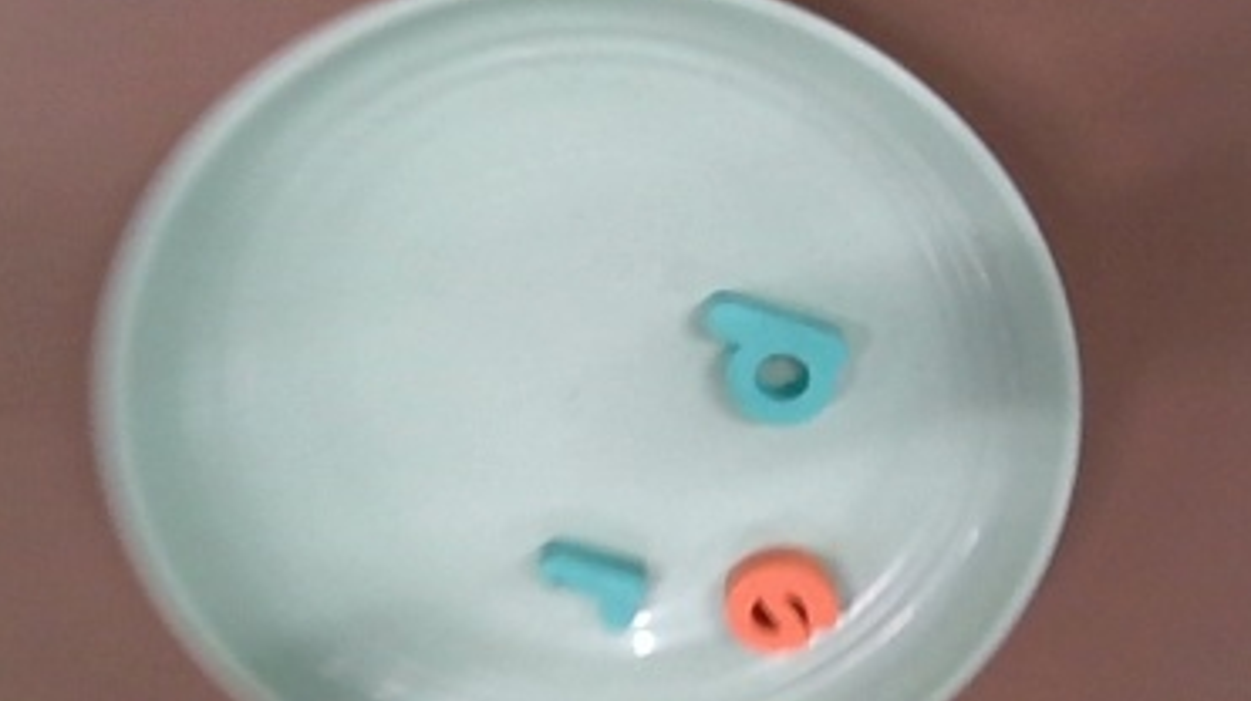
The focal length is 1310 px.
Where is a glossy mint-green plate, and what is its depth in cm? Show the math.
Pixel: (409, 355)
Endpoints: (99, 397), (1077, 397)
Size in pixels = 1077 - 99 = 978 px
Actual size: about 19.6 cm
Distance = focal length * actual size / size in pixels = 1310 * 19.6 / 978 = 26.3 cm
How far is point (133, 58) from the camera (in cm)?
25.4
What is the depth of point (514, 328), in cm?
27.9
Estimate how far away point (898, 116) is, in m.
0.250
